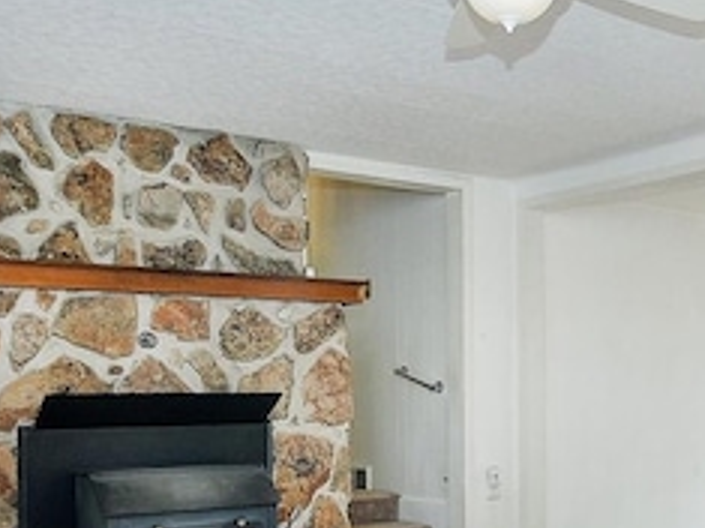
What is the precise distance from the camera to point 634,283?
6.60 metres

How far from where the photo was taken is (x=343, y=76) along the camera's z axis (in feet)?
13.8

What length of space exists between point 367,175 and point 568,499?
2.23 meters

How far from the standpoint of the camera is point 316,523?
16.2 ft

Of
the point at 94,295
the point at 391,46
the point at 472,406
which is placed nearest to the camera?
the point at 391,46

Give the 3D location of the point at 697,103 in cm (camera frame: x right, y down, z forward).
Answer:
(145, -67, 443)

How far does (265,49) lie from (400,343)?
9.67 ft

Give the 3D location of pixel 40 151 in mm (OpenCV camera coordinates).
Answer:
(-1256, -441, 4713)

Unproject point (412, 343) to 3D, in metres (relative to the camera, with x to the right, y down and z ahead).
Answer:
(0.37, 0.48, 6.42)

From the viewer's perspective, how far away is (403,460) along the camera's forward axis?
21.1 feet

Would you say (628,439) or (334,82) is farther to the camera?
(628,439)

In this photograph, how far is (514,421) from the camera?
6.10m

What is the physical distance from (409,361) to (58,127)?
2543 mm

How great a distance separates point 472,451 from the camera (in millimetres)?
5911

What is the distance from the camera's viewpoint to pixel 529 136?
16.7 feet

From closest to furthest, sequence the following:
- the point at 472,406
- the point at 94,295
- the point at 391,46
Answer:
the point at 391,46 < the point at 94,295 < the point at 472,406

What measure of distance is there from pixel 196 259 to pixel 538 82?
1753 mm

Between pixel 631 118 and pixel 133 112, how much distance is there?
214cm

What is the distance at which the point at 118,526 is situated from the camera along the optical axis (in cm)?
394

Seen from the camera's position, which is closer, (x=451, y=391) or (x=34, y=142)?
(x=34, y=142)

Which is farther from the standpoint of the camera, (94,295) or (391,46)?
(94,295)

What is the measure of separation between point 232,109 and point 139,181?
55 centimetres

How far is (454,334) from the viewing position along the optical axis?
6035 millimetres
